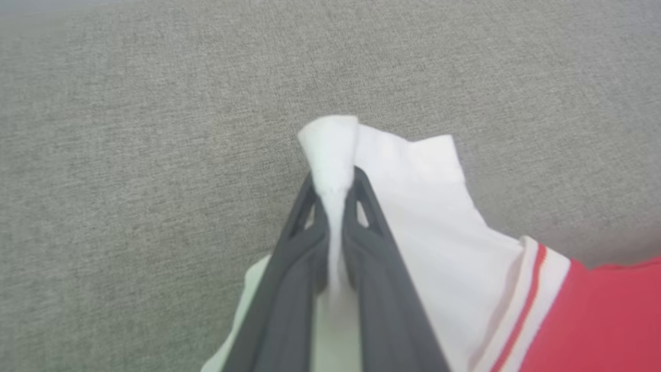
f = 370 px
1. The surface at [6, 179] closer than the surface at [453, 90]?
yes
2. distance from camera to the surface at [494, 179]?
18.1 cm
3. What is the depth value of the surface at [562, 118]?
19.8 cm
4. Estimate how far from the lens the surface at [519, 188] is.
18.1 cm
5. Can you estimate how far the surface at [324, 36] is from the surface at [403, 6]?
5.7 cm
